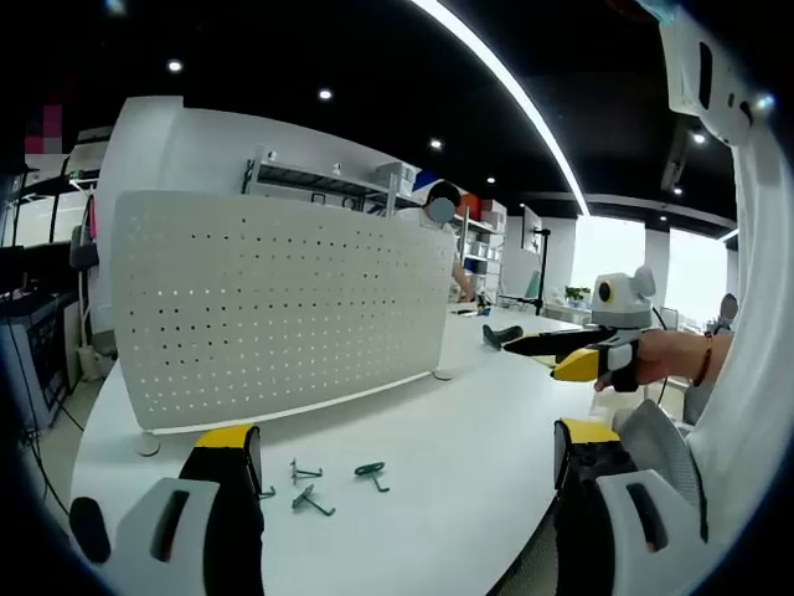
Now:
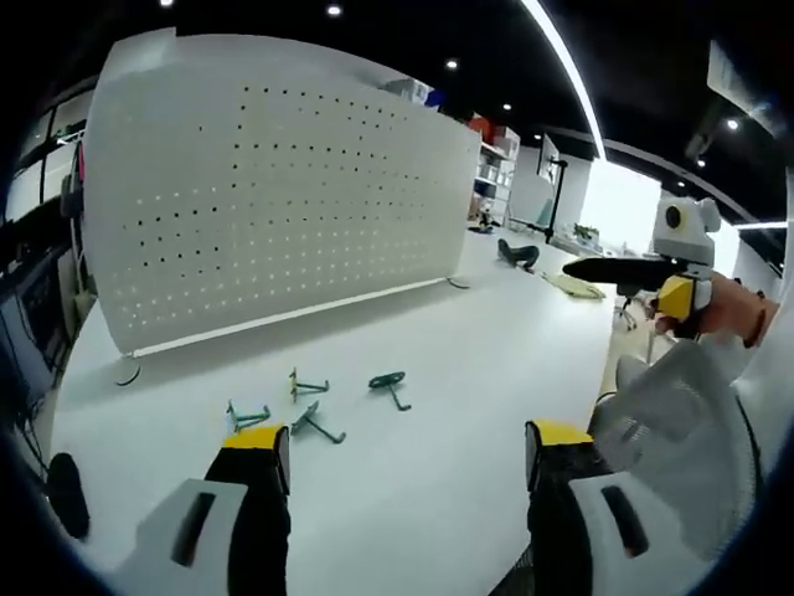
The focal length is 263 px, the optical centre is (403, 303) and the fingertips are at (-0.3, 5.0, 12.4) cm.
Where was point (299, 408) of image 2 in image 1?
[298, 489]
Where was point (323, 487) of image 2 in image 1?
[317, 548]
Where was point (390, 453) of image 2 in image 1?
[371, 525]
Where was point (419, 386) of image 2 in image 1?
[401, 472]
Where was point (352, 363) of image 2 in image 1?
[342, 454]
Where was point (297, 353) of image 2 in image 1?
[296, 445]
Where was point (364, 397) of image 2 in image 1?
[351, 482]
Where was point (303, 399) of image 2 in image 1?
[301, 482]
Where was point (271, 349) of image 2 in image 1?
[274, 439]
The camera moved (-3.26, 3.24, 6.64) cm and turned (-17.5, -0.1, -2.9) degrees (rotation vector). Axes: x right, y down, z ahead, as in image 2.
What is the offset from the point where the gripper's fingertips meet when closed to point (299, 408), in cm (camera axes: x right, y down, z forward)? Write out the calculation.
In image 1: (298, 489)
Lens distortion: too large to triangulate
Estimated depth ~ 24.3 cm
Right of the camera ~ -10.8 cm
Down from the camera ~ 10.9 cm
Offset = (right, down, depth) - fingertips = (-10.8, 10.9, 24.3) - (-0.3, 5.0, 12.4) = (-10.5, 5.9, 11.9) cm
Between the fingers? no
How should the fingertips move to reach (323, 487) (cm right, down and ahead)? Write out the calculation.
In image 1: (317, 548)
Lens distortion: too large to triangulate
Estimated depth ~ 17.2 cm
Right of the camera ~ -6.7 cm
Down from the camera ~ 15.2 cm
Offset = (right, down, depth) - fingertips = (-6.7, 15.2, 17.2) - (-0.3, 5.0, 12.4) = (-6.4, 10.2, 4.8) cm
Between the fingers? no
